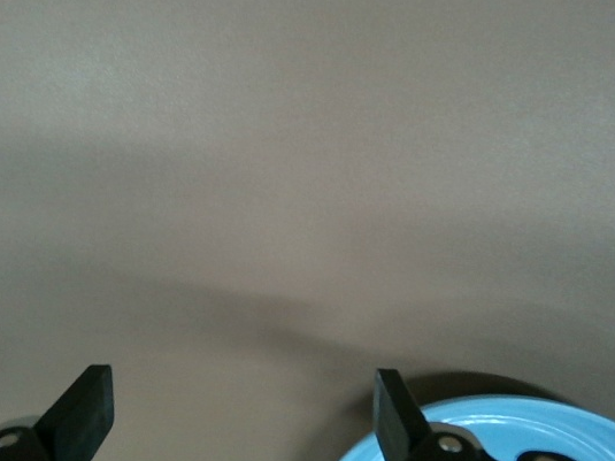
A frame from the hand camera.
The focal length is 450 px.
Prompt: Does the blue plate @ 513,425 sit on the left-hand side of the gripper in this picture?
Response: no

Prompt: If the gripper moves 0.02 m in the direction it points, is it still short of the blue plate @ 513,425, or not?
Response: yes

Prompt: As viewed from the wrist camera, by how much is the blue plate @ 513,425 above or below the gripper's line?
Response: down by 0.041 m

